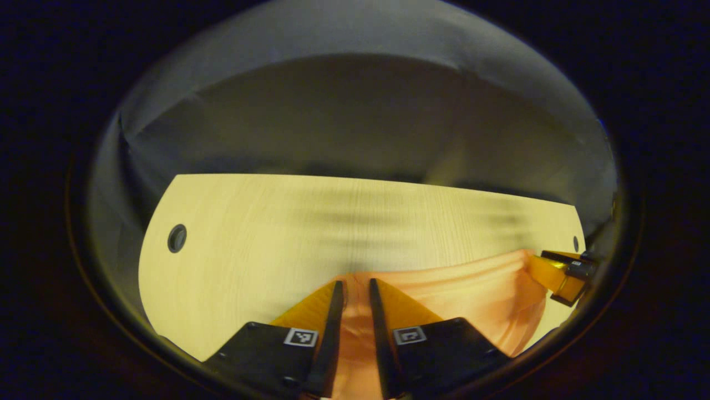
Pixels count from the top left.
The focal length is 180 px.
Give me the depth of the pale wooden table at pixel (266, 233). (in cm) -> about 22.5 centimeters
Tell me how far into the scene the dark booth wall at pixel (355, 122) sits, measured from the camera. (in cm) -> about 19.1 centimeters
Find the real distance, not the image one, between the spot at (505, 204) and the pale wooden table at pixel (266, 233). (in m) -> about 0.446 meters
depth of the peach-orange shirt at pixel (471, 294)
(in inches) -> about 6.7 inches
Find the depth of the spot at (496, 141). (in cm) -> about 18.4 centimeters
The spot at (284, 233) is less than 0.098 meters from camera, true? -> no
